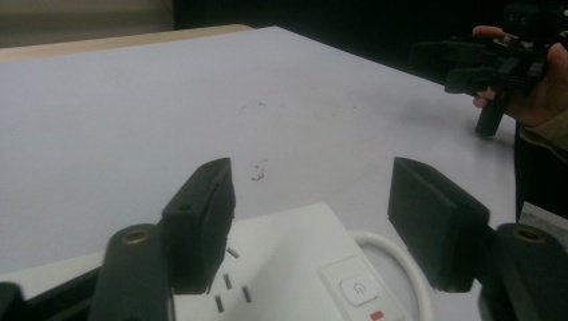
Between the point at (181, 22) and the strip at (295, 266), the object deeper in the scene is the point at (181, 22).
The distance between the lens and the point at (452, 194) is 7 centimeters.
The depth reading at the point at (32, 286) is 12 centimeters.
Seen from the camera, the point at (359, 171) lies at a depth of 27 centimeters.
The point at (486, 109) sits 33 centimeters from the camera.
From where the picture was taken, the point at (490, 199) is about 27 centimeters away.
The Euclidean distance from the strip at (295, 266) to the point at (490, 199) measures 23 centimeters.
